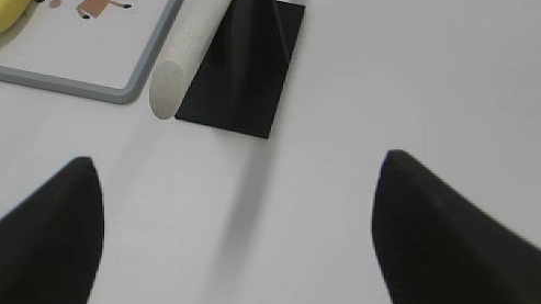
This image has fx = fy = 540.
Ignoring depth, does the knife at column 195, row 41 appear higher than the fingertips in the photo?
Yes.

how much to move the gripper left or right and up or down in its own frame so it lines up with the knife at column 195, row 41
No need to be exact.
It's 1 inch left and 1 inch down in the gripper's frame.

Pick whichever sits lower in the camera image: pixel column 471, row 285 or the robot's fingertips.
In the camera image, pixel column 471, row 285 appears lower than the robot's fingertips.

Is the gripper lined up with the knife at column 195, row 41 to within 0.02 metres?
no

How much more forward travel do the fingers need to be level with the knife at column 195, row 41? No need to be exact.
About 7 inches along the axis.

